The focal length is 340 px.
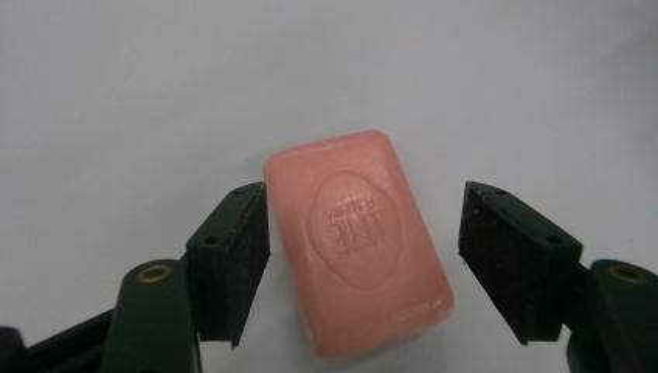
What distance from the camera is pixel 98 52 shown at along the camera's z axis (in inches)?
6.87

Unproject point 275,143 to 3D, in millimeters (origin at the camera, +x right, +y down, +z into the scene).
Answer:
(-26, -20, 161)

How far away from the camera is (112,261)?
5.49 inches

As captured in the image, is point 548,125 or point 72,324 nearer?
point 72,324

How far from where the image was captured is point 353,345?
0.11 metres

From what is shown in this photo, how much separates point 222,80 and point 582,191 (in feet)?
0.61

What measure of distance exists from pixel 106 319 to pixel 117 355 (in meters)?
0.02

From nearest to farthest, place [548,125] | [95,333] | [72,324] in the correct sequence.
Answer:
1. [95,333]
2. [72,324]
3. [548,125]

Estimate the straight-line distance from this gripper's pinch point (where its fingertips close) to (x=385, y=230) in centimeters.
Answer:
1.6

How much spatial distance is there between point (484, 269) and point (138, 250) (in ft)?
0.43

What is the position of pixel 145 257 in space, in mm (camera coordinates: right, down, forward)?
(-77, 29, 141)

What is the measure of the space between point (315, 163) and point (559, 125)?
13.2 centimetres

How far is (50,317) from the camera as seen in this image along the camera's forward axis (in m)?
0.13

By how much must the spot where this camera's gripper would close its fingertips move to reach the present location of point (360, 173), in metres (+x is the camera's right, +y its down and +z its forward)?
(0.003, -0.013, 0.017)

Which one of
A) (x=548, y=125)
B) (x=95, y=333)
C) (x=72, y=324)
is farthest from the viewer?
(x=548, y=125)

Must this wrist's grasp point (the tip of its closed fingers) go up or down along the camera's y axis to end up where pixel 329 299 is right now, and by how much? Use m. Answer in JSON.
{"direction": "down", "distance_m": 0.030}

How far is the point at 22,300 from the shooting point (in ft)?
0.43

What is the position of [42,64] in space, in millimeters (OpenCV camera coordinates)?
(-146, -62, 170)

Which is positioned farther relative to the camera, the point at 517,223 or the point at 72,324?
the point at 72,324

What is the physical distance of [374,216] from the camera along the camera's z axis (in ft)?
0.41

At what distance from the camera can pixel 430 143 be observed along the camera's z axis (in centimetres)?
16.4

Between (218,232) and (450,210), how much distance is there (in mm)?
113

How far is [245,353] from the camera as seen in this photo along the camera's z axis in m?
0.13

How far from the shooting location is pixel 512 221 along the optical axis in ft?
0.25

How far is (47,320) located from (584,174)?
0.799ft

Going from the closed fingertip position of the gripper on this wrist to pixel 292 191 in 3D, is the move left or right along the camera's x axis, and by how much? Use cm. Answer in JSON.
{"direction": "left", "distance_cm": 2.3}

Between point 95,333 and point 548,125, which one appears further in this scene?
point 548,125
